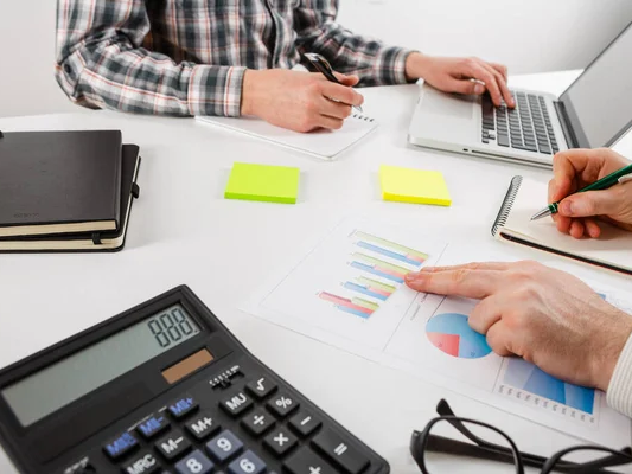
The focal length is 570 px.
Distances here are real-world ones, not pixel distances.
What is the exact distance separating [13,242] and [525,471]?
570mm

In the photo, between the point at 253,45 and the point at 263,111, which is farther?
the point at 253,45

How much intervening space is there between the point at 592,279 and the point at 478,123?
0.44m

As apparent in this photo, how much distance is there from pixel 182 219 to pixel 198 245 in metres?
0.06

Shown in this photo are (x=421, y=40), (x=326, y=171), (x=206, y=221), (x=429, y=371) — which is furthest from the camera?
(x=421, y=40)

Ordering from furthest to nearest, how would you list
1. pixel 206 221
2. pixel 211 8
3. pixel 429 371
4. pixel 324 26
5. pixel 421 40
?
pixel 421 40, pixel 324 26, pixel 211 8, pixel 206 221, pixel 429 371

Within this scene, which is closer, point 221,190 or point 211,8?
point 221,190

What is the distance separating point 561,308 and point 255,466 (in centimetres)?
33

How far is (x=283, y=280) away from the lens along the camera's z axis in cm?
63

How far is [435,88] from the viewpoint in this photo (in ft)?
3.90

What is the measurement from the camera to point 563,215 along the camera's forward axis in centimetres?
75

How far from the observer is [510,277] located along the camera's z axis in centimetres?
59

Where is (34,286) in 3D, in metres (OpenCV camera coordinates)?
(-0.29, 0.05, 0.61)

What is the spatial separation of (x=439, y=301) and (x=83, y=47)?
776 mm

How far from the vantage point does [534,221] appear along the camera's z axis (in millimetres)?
774

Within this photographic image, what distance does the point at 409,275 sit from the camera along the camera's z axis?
63 cm

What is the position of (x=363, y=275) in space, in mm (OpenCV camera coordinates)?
(54, 44, 649)

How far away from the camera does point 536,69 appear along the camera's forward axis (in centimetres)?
279

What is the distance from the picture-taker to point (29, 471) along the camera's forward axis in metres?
0.39

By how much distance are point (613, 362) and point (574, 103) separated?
2.55ft

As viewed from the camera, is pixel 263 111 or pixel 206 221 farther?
pixel 263 111

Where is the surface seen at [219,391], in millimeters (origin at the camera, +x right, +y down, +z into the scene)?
(-77, 124, 461)

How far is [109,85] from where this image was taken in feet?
3.25
